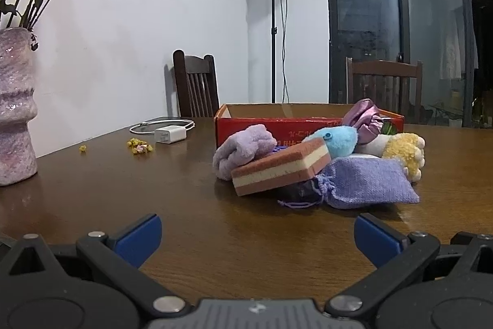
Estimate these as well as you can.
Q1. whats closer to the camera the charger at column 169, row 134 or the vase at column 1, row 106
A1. The vase.

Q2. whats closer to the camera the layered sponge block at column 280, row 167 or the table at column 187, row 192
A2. The layered sponge block.

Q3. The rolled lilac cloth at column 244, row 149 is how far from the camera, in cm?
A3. 34.0 centimeters.

